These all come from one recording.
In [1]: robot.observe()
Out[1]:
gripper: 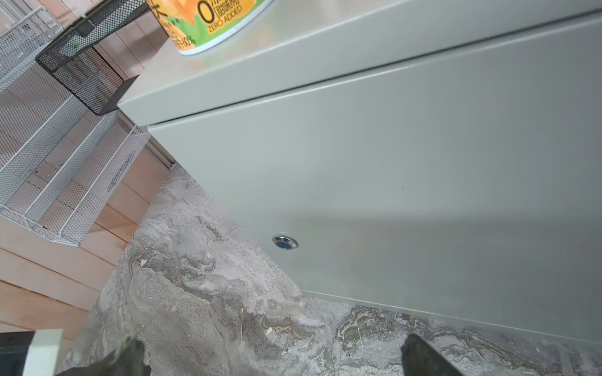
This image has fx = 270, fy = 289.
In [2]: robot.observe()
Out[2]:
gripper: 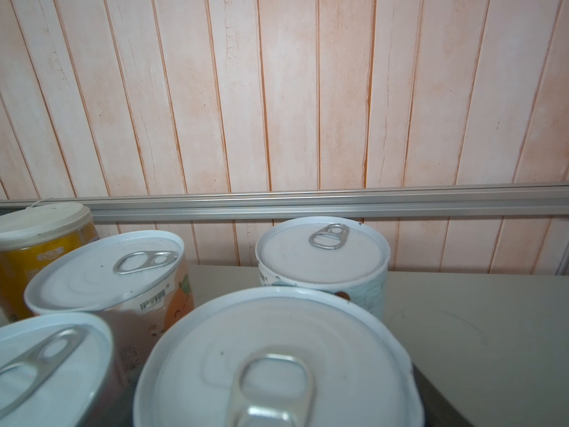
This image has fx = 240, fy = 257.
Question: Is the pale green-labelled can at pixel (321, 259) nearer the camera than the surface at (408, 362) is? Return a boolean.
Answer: false

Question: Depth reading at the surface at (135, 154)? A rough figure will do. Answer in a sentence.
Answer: The surface at (135, 154) lies at roughly 0.37 m from the camera.

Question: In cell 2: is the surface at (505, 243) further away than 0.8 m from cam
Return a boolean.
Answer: false

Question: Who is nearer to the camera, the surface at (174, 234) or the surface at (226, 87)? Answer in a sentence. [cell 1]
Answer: Between the surface at (174, 234) and the surface at (226, 87), the lens is nearest to the surface at (226, 87).

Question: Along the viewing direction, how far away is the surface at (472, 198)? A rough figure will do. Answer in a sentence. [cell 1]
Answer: The distance from the camera to the surface at (472, 198) is 0.16 m.

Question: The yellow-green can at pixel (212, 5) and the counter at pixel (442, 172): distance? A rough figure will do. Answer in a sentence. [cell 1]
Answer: The distance from the yellow-green can at pixel (212, 5) to the counter at pixel (442, 172) is 0.14 m.

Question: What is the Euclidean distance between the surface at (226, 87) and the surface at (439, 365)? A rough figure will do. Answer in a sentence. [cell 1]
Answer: Taking depth into account, the surface at (226, 87) and the surface at (439, 365) are 0.13 m apart.

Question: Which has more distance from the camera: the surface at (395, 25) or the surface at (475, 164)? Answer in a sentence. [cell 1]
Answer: Between the surface at (475, 164) and the surface at (395, 25), the more distant from the lens is the surface at (475, 164).

